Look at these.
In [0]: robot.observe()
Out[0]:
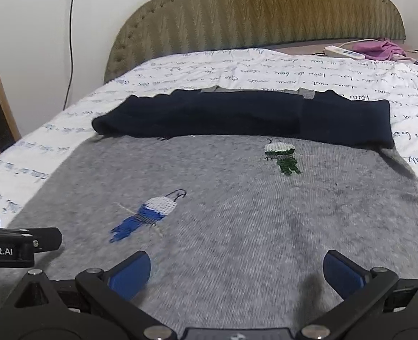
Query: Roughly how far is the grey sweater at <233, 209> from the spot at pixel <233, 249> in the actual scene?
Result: Around 45 millimetres.
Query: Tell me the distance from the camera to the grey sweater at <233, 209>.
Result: It's roughly 221 millimetres from the lens.
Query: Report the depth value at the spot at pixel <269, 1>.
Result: 1102 millimetres or so.
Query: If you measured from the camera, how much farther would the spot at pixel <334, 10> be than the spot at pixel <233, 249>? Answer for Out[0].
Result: The spot at pixel <334, 10> sits 1070 millimetres further back.
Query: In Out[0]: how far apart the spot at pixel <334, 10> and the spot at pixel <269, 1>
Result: Just about 476 millimetres.
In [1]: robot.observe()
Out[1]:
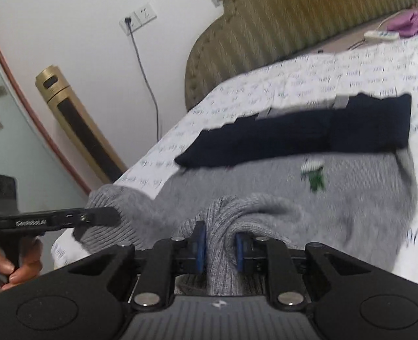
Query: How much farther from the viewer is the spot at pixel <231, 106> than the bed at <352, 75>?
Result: by 243 millimetres
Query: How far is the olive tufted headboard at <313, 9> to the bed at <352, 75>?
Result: Around 844 millimetres, point to point.
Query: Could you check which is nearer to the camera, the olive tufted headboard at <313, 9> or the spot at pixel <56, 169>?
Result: The olive tufted headboard at <313, 9>, I think.
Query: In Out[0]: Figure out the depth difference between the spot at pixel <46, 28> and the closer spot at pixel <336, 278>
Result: Roughly 716 millimetres.
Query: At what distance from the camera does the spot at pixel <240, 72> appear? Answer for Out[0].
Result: It's about 613 millimetres away.
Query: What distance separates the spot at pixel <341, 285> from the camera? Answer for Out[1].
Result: About 56 millimetres from the camera.
